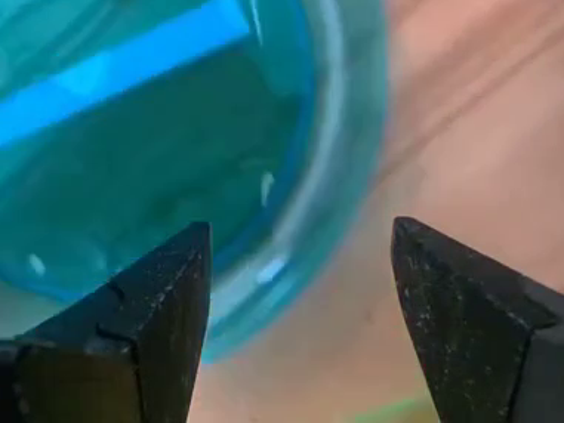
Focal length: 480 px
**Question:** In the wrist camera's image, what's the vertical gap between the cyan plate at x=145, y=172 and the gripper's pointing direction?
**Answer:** Up by 0.006 meters.

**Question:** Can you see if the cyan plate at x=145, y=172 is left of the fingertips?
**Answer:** Yes.

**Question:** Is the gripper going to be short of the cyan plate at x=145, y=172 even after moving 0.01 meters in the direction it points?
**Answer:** Yes.

